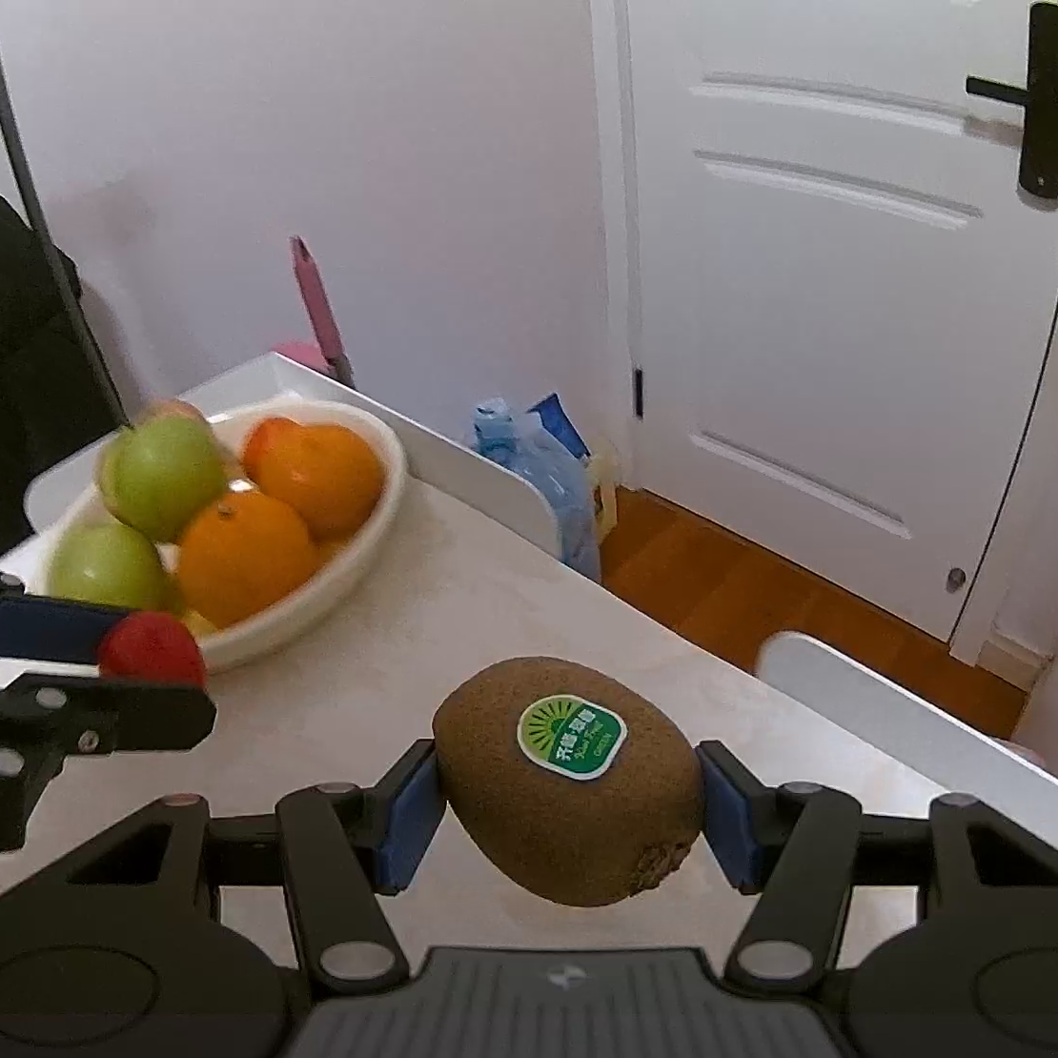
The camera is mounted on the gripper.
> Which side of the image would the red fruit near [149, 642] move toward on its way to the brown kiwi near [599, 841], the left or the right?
right
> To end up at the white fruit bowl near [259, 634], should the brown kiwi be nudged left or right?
left
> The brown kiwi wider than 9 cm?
nope
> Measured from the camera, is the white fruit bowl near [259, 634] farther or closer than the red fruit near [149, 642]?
farther
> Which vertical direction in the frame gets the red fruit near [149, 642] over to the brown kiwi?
down
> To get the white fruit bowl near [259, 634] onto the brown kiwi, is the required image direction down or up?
down
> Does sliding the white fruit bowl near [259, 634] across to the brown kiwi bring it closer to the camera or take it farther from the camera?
closer
